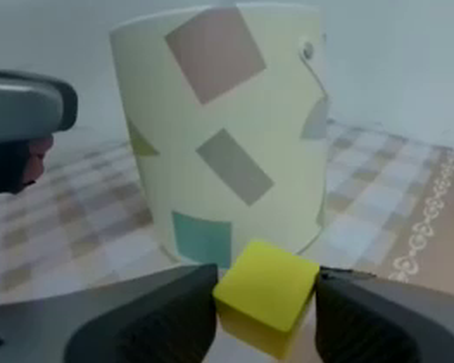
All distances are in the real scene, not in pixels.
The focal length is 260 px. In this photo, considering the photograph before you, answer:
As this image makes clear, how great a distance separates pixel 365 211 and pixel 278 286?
18.0cm

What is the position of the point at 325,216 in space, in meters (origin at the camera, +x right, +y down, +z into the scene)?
(0.094, 0.036, 0.241)

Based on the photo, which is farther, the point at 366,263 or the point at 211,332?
the point at 366,263

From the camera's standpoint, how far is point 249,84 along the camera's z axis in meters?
0.140

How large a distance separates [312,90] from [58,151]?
51.0 centimetres

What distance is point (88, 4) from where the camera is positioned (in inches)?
16.56

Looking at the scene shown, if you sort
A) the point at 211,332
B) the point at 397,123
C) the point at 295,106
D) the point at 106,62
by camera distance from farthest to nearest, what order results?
1. the point at 106,62
2. the point at 397,123
3. the point at 295,106
4. the point at 211,332

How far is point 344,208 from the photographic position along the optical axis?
254 mm

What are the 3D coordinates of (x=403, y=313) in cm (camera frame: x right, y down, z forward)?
(4.6, 3.8, 5.9)

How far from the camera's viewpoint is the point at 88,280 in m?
0.215

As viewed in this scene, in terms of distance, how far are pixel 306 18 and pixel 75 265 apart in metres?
0.280

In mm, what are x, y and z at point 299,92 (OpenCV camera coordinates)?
(45, -56, 153)

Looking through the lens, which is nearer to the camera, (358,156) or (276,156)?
(276,156)

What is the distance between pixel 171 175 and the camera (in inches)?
7.01

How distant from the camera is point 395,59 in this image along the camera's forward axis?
339 millimetres

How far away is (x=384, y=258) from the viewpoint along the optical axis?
189mm

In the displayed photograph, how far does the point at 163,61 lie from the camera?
13.9 centimetres

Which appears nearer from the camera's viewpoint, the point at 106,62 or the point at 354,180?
the point at 354,180

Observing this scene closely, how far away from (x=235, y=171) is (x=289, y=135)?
0.042 m

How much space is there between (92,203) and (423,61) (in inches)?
20.68

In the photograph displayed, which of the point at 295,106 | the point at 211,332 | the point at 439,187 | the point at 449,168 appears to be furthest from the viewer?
the point at 449,168

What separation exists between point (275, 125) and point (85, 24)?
0.495 meters

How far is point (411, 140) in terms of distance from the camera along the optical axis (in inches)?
14.35
